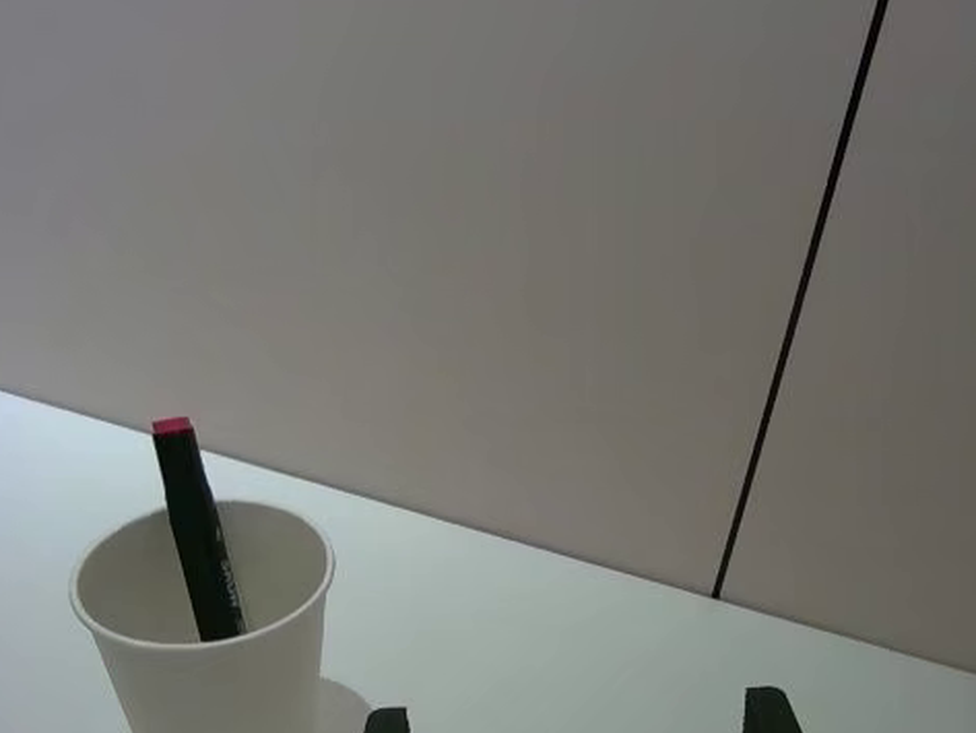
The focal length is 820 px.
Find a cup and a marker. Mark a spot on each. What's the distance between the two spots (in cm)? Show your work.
Cup: at (221, 711), depth: about 28.0 cm
Marker: at (194, 519), depth: about 31.3 cm
Offset in the image plane: about 6.9 cm
Depth offset = 31.3 - 28.0 = 3.3 cm
Straight-line distance = sqrt(offset in the image plane^2 + depth offset^2) = sqrt(6.9^2 + 3.3^2) = 7.6 cm
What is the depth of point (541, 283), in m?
0.437
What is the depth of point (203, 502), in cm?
31.5
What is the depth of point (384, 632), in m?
0.440
